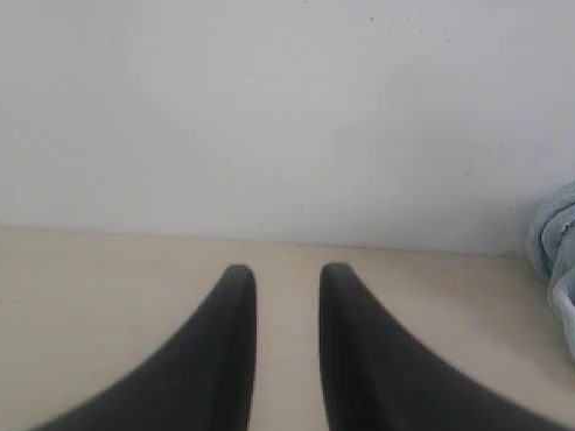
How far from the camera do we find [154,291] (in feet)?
1.913

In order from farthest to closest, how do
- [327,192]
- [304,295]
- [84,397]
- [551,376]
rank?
[327,192], [304,295], [551,376], [84,397]

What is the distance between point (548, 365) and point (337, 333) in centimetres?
49.6

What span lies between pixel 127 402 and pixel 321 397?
16.06 inches

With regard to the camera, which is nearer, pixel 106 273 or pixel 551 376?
pixel 551 376

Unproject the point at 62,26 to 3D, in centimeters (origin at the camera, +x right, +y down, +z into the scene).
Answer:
(-23.8, -20.1, 60.2)

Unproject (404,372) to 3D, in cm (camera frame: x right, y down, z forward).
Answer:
(1.5, 2.0, 7.6)

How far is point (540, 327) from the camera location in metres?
0.581

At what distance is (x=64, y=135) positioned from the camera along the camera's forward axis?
65.0 centimetres

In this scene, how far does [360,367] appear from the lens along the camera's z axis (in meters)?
0.078

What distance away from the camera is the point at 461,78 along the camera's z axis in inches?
25.36

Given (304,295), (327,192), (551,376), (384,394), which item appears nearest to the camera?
(384,394)

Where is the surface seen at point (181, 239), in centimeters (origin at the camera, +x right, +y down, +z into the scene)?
(-12.9, 2.9, 70.2)

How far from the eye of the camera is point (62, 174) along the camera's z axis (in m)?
0.669

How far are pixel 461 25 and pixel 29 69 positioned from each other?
0.472 m

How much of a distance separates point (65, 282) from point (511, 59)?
53.3cm

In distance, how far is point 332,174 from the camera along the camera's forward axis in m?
0.685

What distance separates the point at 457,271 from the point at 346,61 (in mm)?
280

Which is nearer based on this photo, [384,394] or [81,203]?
[384,394]

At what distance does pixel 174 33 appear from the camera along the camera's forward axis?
24.01 inches

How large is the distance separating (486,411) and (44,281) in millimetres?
583

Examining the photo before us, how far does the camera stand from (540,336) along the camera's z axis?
0.567 meters
